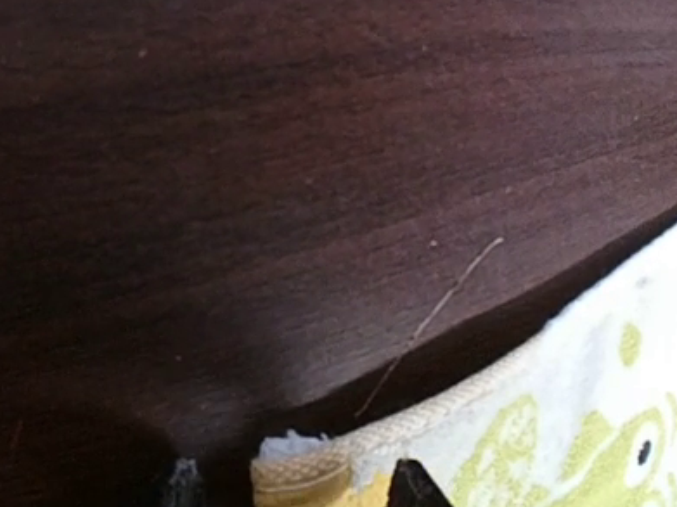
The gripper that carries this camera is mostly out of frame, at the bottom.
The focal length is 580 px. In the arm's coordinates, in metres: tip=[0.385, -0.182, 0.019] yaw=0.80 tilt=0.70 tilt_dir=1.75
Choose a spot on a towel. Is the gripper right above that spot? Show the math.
Towel: at (634, 447)
Going straight down, the gripper lands at: (283, 482)
Offset right in the image ≈ 0.130 m
Offset up in the image ≈ -0.025 m (as if seen from straight overhead; perspective puts the point's pixel above the landing spot)
Image right, in the arm's axes = (cos(yaw), sin(yaw)) = (cos(0.80), sin(0.80)) = (0.697, 0.717)
Image up, in the arm's axes = (-sin(yaw), cos(yaw)) = (-0.717, 0.697)
Move = offset right · image right + offset up · image up = 0.130 · (0.697, 0.717) + (-0.025) · (-0.717, 0.697) = (0.109, 0.076) m
Goal = tip + move = (0.385, -0.182) + (0.109, 0.076) = (0.494, -0.106) m
Length of the move = √(0.109² + 0.076²) = 0.133 m
Lined up (within 0.02 m)? 0.133 ≥ 0.02, so no
